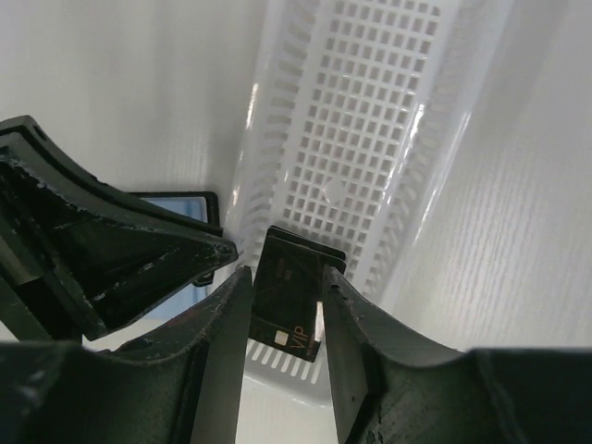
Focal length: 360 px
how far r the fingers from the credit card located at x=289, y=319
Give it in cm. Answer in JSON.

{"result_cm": 11.9}

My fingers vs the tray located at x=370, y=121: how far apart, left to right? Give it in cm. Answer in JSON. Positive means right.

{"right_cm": 5.1}

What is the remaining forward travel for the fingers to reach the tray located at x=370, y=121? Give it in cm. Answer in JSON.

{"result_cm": 11.7}

